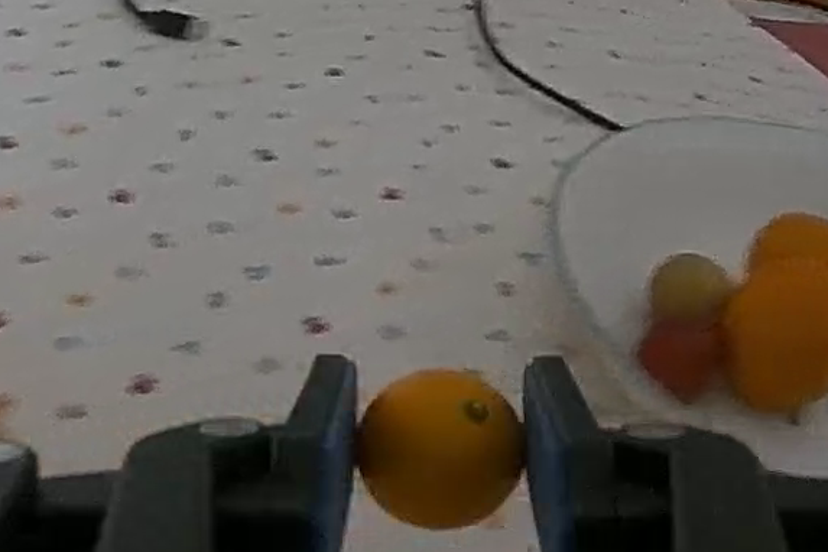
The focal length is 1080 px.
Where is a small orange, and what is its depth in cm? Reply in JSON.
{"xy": [444, 447], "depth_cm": 13.4}
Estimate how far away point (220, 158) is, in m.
0.361
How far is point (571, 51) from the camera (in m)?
0.500
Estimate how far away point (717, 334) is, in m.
0.291
